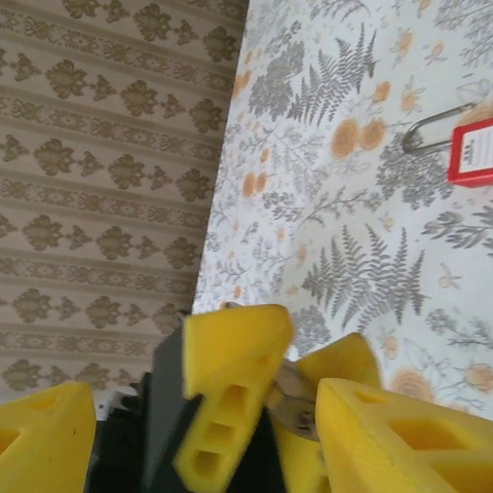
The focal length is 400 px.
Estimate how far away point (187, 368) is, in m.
0.130
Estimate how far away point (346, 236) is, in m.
0.387
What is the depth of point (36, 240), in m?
0.745
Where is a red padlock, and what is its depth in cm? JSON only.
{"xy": [488, 147], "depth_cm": 24.5}
